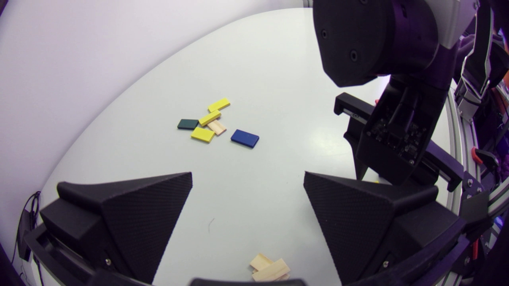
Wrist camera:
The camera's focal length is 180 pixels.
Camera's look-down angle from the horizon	54°
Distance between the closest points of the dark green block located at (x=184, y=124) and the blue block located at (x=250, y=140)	80 millimeters
